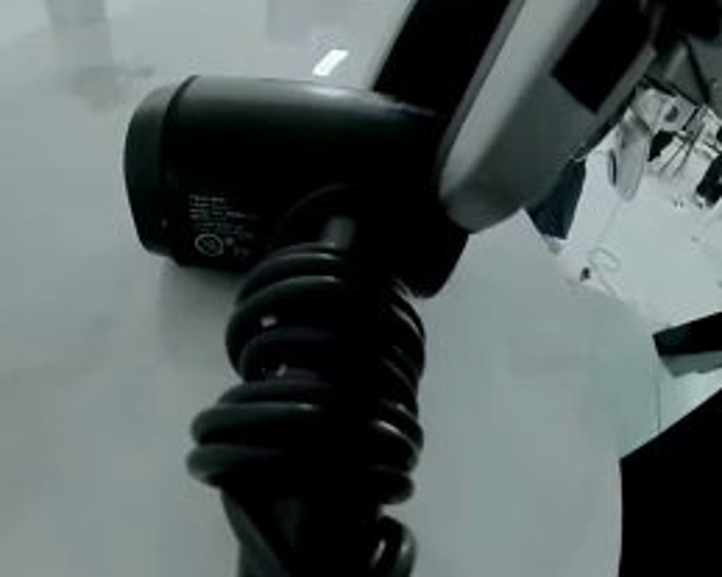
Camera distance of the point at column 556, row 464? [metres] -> 0.145 m
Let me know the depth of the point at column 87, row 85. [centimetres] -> 33.5 cm
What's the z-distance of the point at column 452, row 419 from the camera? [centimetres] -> 14.9 cm
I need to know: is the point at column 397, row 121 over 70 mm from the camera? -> yes
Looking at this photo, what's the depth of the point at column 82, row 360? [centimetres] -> 13.4 cm
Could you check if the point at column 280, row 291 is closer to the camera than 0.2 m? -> yes
